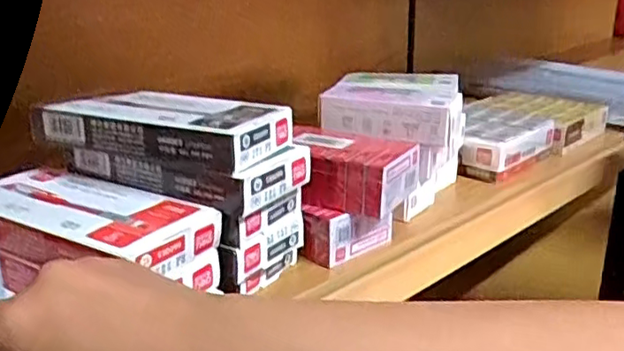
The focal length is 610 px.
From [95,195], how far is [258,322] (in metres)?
0.174

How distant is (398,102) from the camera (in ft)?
1.610

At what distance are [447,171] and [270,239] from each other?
26.2 centimetres

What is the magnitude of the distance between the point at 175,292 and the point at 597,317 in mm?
164

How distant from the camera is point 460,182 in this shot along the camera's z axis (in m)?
0.585

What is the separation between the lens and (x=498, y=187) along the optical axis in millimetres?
586

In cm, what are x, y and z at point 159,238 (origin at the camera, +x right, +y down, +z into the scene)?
(-7.8, 3.2, 31.2)

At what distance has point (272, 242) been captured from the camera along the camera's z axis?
1.244 ft

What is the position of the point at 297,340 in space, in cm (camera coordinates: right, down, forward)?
(-0.5, 6.2, 22.9)

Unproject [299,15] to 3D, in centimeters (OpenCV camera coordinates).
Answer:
(-2.1, -26.0, 98.6)

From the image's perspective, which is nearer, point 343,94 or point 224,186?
point 224,186

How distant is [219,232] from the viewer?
34.6 cm

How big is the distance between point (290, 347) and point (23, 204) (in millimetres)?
206

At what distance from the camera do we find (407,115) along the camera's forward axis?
480mm

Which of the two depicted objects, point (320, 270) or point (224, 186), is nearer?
point (224, 186)

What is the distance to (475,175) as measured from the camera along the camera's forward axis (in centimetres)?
59.8

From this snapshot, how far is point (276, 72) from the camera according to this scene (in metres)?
1.179

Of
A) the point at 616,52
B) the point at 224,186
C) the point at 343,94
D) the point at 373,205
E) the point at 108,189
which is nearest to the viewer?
the point at 224,186

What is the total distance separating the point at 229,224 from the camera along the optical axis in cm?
34.7

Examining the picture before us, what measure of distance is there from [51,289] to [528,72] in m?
0.865

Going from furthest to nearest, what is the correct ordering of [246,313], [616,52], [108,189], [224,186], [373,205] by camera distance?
[616,52] → [373,205] → [108,189] → [224,186] → [246,313]

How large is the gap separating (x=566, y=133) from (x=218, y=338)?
0.598 m

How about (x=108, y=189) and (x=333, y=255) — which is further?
(x=333, y=255)
